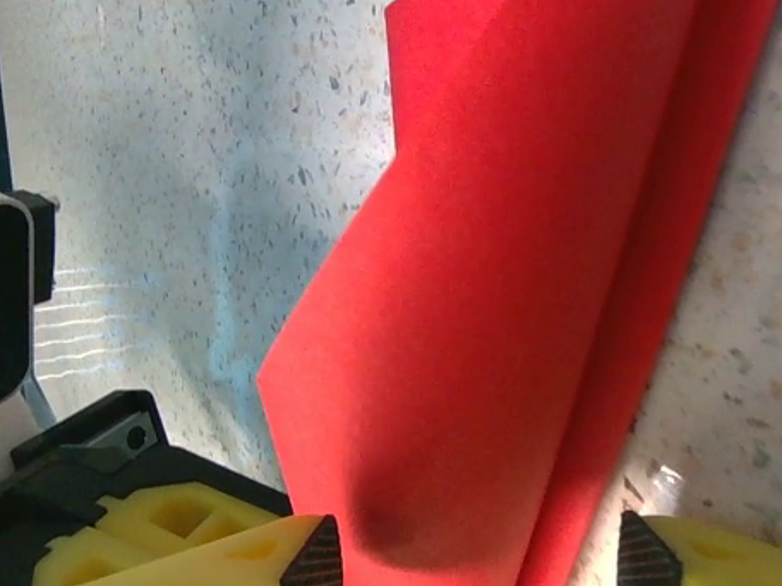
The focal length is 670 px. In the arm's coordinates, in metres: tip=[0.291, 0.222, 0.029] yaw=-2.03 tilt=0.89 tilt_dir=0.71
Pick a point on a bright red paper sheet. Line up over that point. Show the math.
Bright red paper sheet: pixel (455, 374)
Going straight down, the gripper lands at: (536, 523)
Offset right in the picture ≈ -0.009 m
Offset up in the picture ≈ 0.022 m
Picture right, in the arm's axes = (cos(yaw), sin(yaw)) = (cos(-2.03), sin(-2.03)) = (-0.443, -0.896)
Picture up, in the arm's axes = (-sin(yaw), cos(yaw)) = (0.896, -0.443)
Move = offset right · picture right + offset up · picture up = -0.009 · (-0.443, -0.896) + 0.022 · (0.896, -0.443) = (0.024, -0.002) m
New position = tip + move = (0.291, 0.222) + (0.024, -0.002) = (0.315, 0.220) m
Length of the move = √(0.024² + (-0.002)²) = 0.024 m
Lined up to begin with (within 0.02 m)? 0.024 ≥ 0.02, so no
